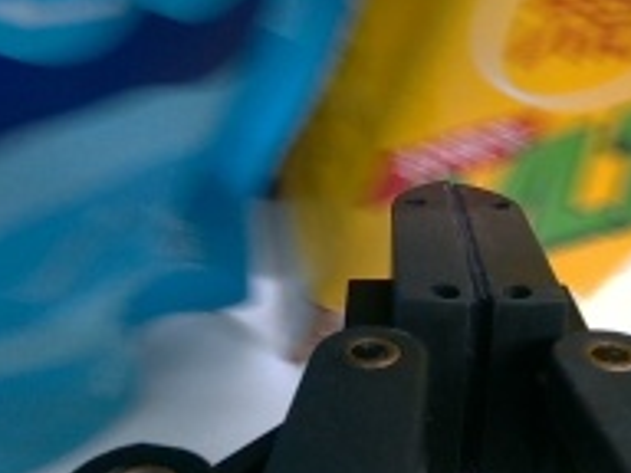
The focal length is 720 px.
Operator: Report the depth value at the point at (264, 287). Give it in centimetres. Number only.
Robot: 16.3
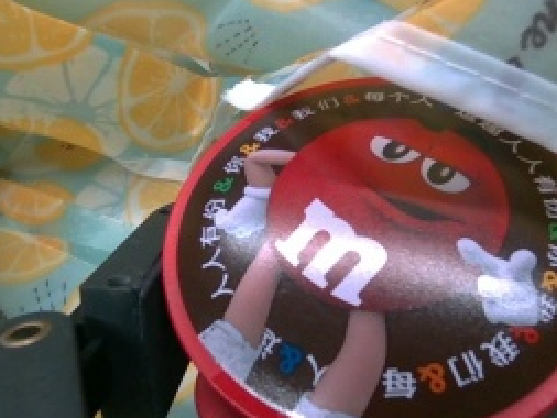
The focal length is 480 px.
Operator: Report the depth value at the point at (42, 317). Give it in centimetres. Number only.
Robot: 7.0
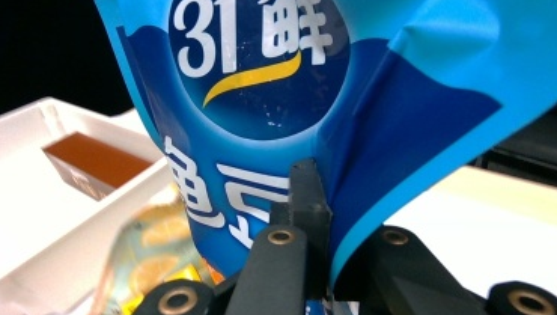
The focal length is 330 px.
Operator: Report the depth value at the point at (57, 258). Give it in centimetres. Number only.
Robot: 25.8
